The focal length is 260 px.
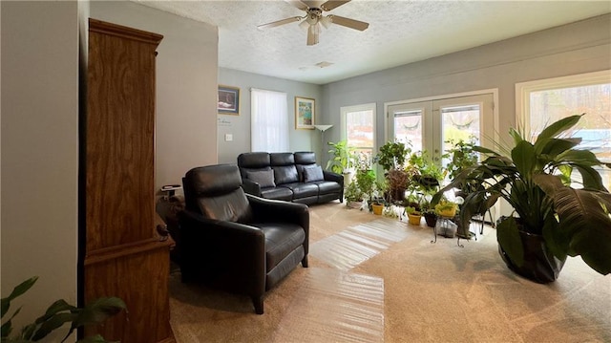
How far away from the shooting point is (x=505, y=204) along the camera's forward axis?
3627mm

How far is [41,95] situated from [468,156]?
3.79m

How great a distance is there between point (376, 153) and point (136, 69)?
4.58 m

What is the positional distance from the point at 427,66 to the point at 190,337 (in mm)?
4757

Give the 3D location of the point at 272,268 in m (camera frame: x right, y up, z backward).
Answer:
(-0.24, -0.70, -1.86)

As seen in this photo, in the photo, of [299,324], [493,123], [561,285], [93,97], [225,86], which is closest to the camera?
[93,97]

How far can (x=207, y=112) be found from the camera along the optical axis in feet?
10.1

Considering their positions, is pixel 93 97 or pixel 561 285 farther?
pixel 561 285

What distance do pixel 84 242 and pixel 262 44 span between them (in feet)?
10.4

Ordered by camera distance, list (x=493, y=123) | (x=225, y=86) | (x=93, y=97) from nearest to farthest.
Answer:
(x=93, y=97), (x=493, y=123), (x=225, y=86)

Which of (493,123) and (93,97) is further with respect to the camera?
(493,123)

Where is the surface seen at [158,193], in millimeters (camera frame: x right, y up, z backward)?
(-1584, -237, -2793)

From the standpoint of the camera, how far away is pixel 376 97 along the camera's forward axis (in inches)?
202

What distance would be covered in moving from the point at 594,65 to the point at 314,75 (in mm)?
3978

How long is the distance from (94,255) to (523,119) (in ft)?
15.0

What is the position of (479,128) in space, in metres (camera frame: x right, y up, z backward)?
(2.60, 0.64, -3.86)

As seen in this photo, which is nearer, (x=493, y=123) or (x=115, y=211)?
(x=115, y=211)

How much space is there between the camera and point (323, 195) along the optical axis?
15.3ft

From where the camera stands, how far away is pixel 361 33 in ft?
10.8

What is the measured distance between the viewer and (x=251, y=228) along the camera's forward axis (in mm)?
1715

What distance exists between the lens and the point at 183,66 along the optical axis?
290 cm

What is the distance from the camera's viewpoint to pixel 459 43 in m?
3.63

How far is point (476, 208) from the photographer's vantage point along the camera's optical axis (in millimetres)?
2191
